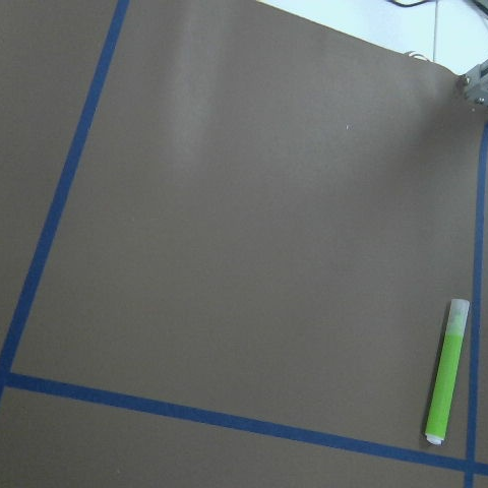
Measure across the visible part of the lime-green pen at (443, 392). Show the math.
Real size ≈ 13.3 cm
Endpoints: (433, 444), (462, 299)
Size in the image = √((462 − 433)² + (444 − 299)²) = 148 px
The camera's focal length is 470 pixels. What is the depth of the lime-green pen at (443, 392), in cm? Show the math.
Depth = focal length × real size / size in the image = 470 × 13.3 / 148 = 42.2 cm
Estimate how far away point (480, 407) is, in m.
0.428
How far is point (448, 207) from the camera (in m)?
0.457
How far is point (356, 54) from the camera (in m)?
0.462
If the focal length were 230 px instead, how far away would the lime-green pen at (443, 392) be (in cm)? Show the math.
Depth = focal length × real size / size in the image = 230 × 13.3 / 148 = 20.7 cm
